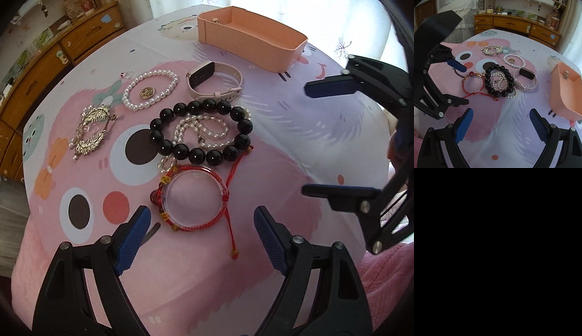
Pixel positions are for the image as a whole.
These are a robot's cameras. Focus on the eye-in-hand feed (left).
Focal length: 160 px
Q: pixel (237, 209) vs pixel (124, 103), which is further away
A: My answer is pixel (124, 103).
Q: Tell me how far into the scene the gold brooch located at (91, 129) sits, measured from the camera.
A: The depth is 173 mm.
Q: Please report the distance between the lens and the bench located at (323, 145).
A: The bench located at (323, 145) sits about 153 mm away.
Q: How far does the camera sit from pixel (326, 192)?
A: 80 mm or so.
Q: Quick one: depth of pixel (90, 68)?
A: Pixel (90, 68) sits about 230 mm away.
